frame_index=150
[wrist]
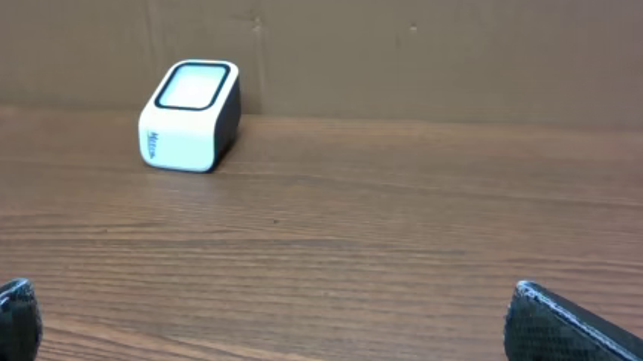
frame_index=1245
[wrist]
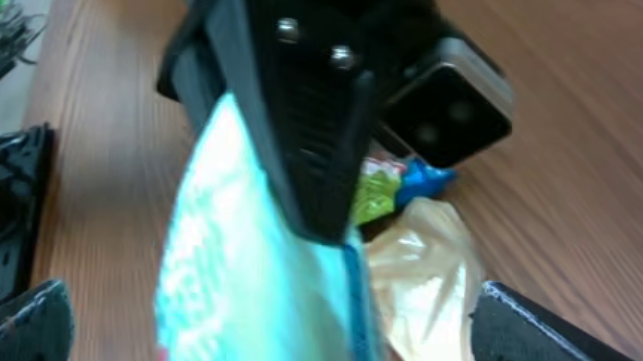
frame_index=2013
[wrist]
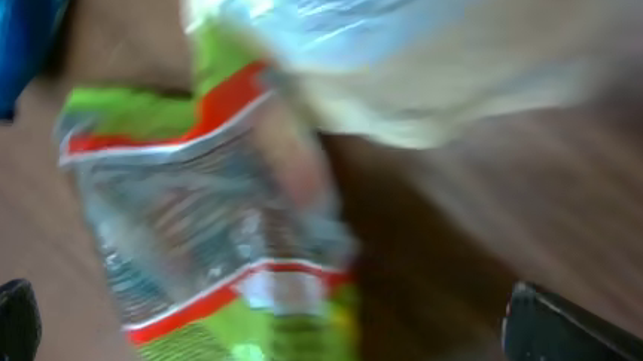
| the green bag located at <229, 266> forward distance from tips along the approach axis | 4.4cm |
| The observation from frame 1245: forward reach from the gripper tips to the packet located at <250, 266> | 1.5cm |
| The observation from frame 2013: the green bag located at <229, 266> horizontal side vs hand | left |
